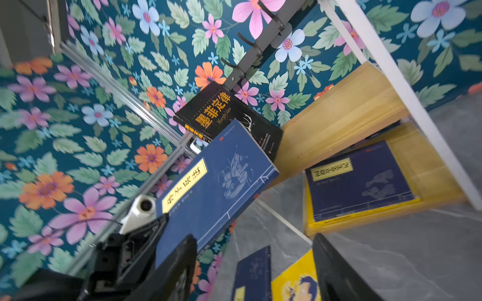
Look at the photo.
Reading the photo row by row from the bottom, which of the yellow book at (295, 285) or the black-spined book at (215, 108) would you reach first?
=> The yellow book
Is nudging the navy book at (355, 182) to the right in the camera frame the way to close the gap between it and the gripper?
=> No
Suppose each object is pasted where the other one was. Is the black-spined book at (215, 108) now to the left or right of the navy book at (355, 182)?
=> Right
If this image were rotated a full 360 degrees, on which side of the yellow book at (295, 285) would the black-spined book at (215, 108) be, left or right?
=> Left
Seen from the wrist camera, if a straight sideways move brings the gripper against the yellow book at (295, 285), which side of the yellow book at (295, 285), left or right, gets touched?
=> Left
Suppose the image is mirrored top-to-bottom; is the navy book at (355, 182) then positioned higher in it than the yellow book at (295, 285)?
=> No
